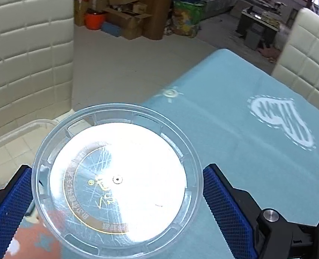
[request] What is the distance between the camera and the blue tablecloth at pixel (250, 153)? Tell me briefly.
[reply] The blue tablecloth at pixel (250, 153) sits about 0.320 m away.
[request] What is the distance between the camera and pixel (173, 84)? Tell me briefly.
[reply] Pixel (173, 84) sits about 0.397 m away.
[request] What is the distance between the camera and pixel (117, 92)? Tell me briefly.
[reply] Pixel (117, 92) sits about 1.542 m away.
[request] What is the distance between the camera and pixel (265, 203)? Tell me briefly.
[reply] Pixel (265, 203) sits about 0.266 m away.
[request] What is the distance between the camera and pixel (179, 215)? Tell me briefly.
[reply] Pixel (179, 215) sits about 0.118 m away.
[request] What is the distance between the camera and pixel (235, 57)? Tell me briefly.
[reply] Pixel (235, 57) sits about 0.552 m away.
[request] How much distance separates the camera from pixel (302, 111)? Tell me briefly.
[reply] About 0.455 m.
